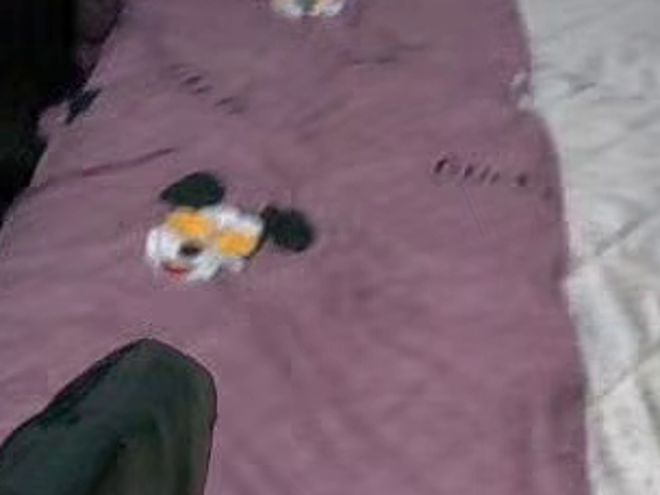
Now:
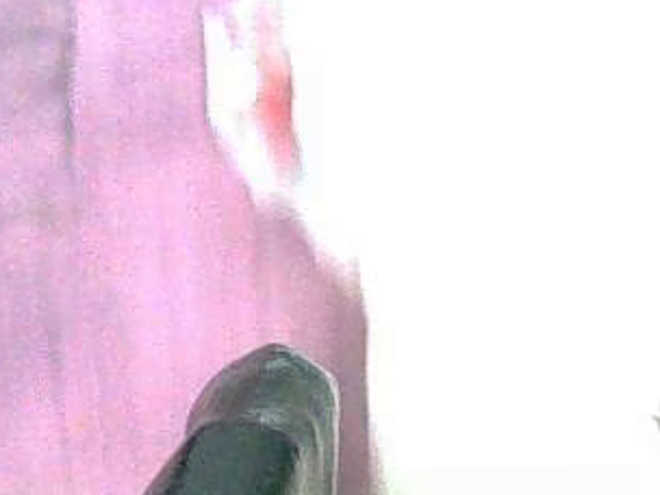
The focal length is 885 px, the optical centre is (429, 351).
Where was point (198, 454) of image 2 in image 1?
on the gripper
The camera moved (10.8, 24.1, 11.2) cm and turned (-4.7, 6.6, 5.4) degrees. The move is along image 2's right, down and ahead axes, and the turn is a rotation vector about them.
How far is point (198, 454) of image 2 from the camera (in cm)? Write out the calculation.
Same point in image 1: it moves with the camera, so can't triangulate
Depth ≈ 7.1 cm
